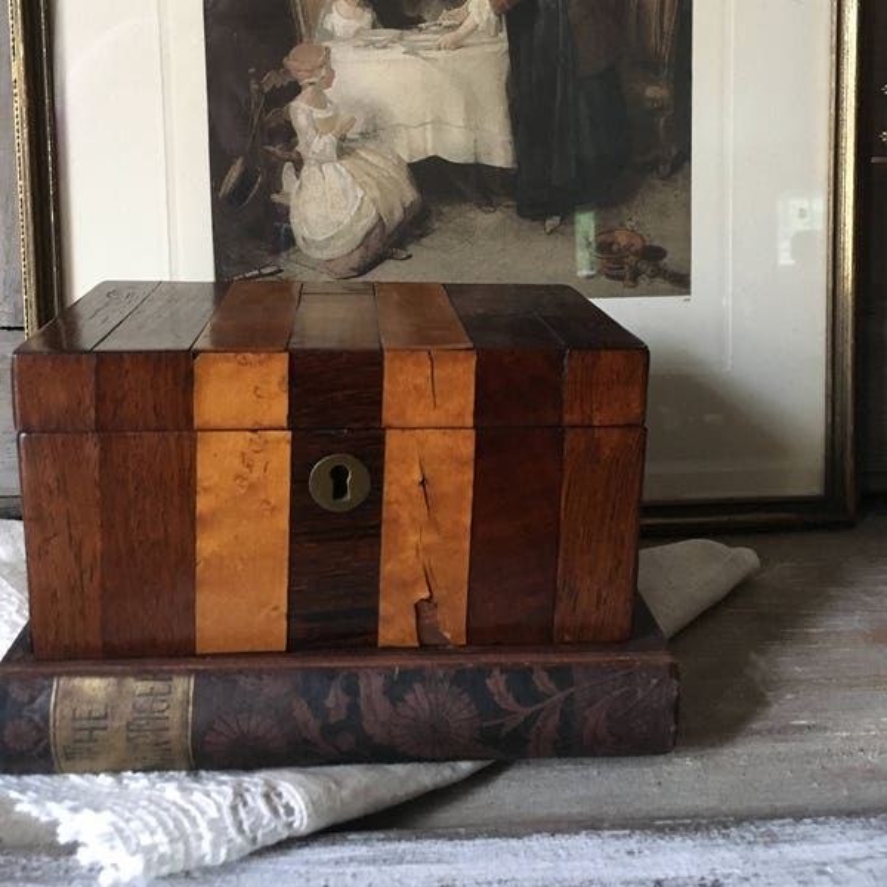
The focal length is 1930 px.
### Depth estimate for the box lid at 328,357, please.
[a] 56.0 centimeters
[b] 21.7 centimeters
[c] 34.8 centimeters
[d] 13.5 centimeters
[a]

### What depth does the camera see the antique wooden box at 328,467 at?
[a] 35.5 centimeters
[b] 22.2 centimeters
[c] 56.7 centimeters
[c]

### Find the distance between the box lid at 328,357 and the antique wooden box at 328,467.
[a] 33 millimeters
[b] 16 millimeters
[a]

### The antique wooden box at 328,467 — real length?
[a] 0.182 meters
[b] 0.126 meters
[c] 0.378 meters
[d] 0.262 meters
[a]

